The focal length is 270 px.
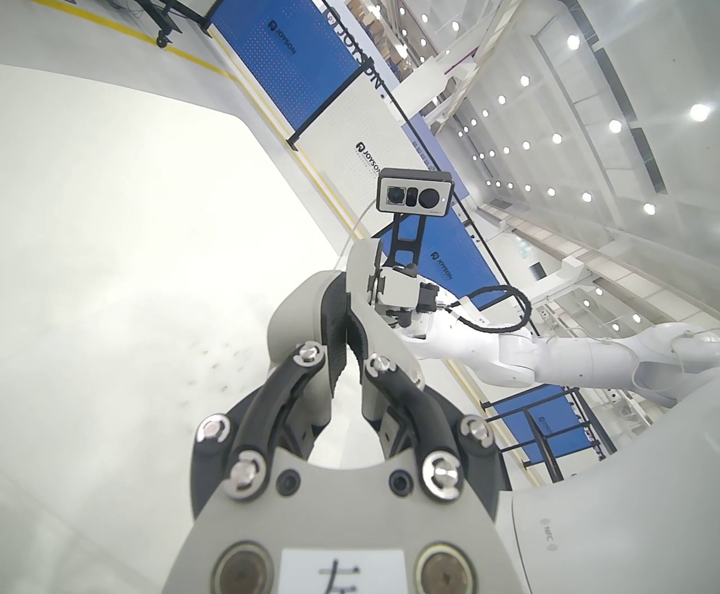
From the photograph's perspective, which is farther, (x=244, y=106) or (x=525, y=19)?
(x=525, y=19)

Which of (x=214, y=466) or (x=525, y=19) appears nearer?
(x=214, y=466)

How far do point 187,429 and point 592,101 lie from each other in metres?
7.824

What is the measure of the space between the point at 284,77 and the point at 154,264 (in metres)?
2.997

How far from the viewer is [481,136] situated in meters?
7.318

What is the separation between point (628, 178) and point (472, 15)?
4878 millimetres

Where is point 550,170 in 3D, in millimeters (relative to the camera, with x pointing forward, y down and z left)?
(6609, -3248, -5124)

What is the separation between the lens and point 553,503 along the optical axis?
1.099 ft

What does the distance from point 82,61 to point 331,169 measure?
6.568 ft

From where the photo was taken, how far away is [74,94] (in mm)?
269

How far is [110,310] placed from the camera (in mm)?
220

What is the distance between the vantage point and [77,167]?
0.801 feet

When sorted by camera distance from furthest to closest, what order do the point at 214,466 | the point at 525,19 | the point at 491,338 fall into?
the point at 525,19
the point at 491,338
the point at 214,466

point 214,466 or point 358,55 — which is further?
point 358,55

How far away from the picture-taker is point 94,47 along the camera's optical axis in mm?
1208

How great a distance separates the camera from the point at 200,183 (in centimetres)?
38.9

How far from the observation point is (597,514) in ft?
0.941

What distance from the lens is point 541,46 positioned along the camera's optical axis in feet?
16.119

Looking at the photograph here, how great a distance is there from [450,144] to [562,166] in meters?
2.940

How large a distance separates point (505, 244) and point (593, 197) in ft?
7.233

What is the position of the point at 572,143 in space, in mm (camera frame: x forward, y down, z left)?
(5649, -3450, -4974)

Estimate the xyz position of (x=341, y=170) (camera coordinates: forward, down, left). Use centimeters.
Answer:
(276.6, -131.5, 8.9)

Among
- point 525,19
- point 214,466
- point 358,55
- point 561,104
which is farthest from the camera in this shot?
point 561,104
